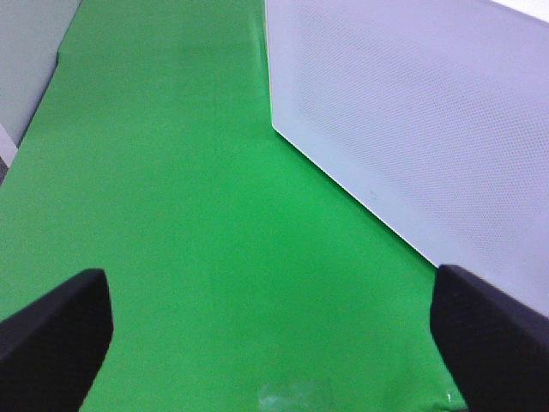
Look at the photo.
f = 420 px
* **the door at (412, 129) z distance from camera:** 35.5 cm
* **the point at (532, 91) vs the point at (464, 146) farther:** The point at (464, 146)
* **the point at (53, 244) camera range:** 46.4 cm
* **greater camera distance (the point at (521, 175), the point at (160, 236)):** The point at (160, 236)
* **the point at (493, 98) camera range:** 28.0 cm
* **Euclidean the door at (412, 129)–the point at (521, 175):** 9.3 cm
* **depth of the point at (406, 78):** 33.6 cm
